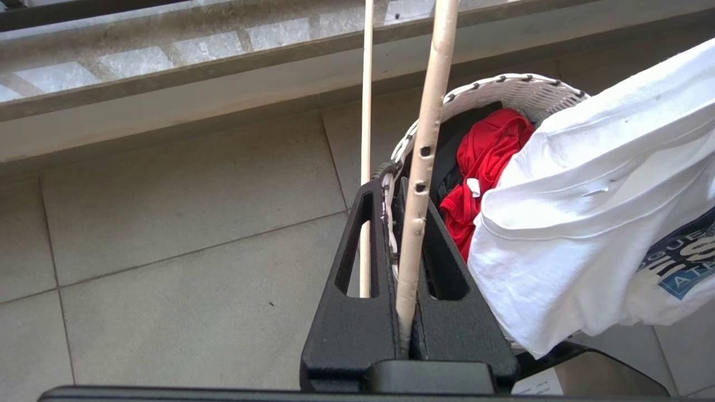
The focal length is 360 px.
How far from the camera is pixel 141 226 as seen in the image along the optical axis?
74.9 centimetres

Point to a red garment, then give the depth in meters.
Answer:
[485,162], 0.470 meters

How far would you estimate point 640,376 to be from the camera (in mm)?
555

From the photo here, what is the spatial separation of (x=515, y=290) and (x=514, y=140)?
212mm

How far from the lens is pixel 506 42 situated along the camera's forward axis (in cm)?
70.6

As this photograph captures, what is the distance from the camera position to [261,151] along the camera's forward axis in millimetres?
797

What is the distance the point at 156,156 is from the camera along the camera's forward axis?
2.523ft

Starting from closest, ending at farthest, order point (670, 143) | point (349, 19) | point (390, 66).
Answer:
point (670, 143) → point (349, 19) → point (390, 66)

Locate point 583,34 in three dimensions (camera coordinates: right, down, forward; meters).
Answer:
(0.474, -0.366, 0.768)

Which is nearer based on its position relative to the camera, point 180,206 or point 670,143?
point 670,143

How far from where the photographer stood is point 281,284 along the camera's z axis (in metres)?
0.76

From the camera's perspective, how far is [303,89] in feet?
2.21

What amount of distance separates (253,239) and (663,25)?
1.06 meters

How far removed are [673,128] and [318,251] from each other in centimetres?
62.8

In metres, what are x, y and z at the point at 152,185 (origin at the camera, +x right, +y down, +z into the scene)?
(-0.436, -0.045, 0.762)

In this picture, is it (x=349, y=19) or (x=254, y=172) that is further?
(x=254, y=172)

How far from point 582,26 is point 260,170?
72.6 cm

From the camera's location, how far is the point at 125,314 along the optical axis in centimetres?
72.2
